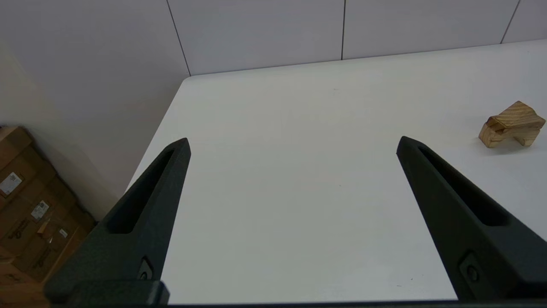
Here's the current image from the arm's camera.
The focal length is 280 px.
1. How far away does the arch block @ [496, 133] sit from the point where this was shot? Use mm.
398mm
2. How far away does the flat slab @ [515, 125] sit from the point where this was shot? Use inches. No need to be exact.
15in
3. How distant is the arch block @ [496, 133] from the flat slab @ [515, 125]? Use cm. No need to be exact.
2cm
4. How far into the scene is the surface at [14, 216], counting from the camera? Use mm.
863mm
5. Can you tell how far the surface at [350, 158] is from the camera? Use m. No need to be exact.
0.43m
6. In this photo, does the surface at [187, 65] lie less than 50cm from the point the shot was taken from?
nope
